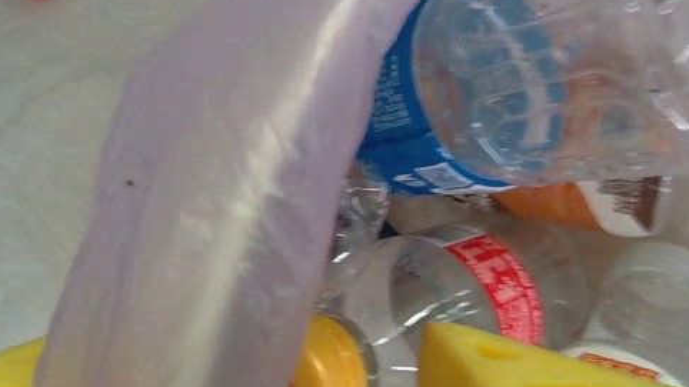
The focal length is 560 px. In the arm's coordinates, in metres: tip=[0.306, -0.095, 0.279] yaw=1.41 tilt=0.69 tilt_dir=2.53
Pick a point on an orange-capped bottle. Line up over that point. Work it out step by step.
Orange-capped bottle: at (320, 376)
Spot straight below the gripper: (119, 264)
Gap right in the image ~ 0.031 m
Gap up in the image ~ -0.017 m
Image right, in the arm's axes = (cos(yaw), sin(yaw)) = (cos(1.41), sin(1.41)) = (0.160, 0.987)
Image up, in the arm's axes = (-sin(yaw), cos(yaw)) = (-0.987, 0.160)
Move = gap right * image right + gap up * image up = 0.031 * (0.160, 0.987) + (-0.017) * (-0.987, 0.160) = (0.022, 0.028) m
Target = tip + move = (0.306, -0.095) + (0.022, 0.028) = (0.328, -0.067) m
Distance to move = sqrt(0.022**2 + 0.028**2) = 0.036 m
Already lined up (within 0.02 m)? 0.036 >= 0.02, so no
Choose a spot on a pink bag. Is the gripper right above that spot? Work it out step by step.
Pink bag: at (229, 226)
Spot straight below the gripper: (119, 264)
Gap right in the image ~ -0.016 m, after correcting for the viewing angle (in raw pixels, the point is right of the landing spot)
Gap up in the image ~ 0.021 m
Image right, in the arm's axes = (cos(yaw), sin(yaw)) = (cos(1.41), sin(1.41)) = (0.160, 0.987)
Image up, in the arm's axes = (-sin(yaw), cos(yaw)) = (-0.987, 0.160)
Move = gap right * image right + gap up * image up = -0.016 * (0.160, 0.987) + 0.021 * (-0.987, 0.160) = (-0.023, -0.012) m
Target = tip + move = (0.306, -0.095) + (-0.023, -0.012) = (0.283, -0.107) m
Distance to move = sqrt((-0.023)**2 + (-0.012)**2) = 0.026 m
Lined up (within 0.02 m)? 0.026 >= 0.02, so no
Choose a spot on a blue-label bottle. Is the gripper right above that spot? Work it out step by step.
Blue-label bottle: at (486, 84)
Spot straight below the gripper: (119, 264)
Gap right in the image ~ 0.066 m
Gap up in the image ~ 0.055 m
Image right, in the arm's axes = (cos(yaw), sin(yaw)) = (cos(1.41), sin(1.41)) = (0.160, 0.987)
Image up, in the arm's axes = (-sin(yaw), cos(yaw)) = (-0.987, 0.160)
Move = gap right * image right + gap up * image up = 0.066 * (0.160, 0.987) + 0.055 * (-0.987, 0.160) = (-0.044, 0.074) m
Target = tip + move = (0.306, -0.095) + (-0.044, 0.074) = (0.262, -0.021) m
Distance to move = sqrt((-0.044)**2 + 0.074**2) = 0.086 m
Lined up (within 0.02 m)? 0.086 >= 0.02, so no
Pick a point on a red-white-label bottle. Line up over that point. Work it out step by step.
Red-white-label bottle: at (486, 276)
Spot straight below the gripper: (119, 264)
Gap right in the image ~ 0.097 m
Gap up in the image ~ 0.005 m, after correcting for the viewing angle (in raw pixels, the point is below the landing spot)
Image right, in the arm's axes = (cos(yaw), sin(yaw)) = (cos(1.41), sin(1.41)) = (0.160, 0.987)
Image up, in the arm's axes = (-sin(yaw), cos(yaw)) = (-0.987, 0.160)
Move = gap right * image right + gap up * image up = 0.097 * (0.160, 0.987) + 0.005 * (-0.987, 0.160) = (0.011, 0.097) m
Target = tip + move = (0.306, -0.095) + (0.011, 0.097) = (0.317, 0.002) m
Distance to move = sqrt(0.011**2 + 0.097**2) = 0.098 m
Already lined up (within 0.02 m)? 0.098 >= 0.02, so no
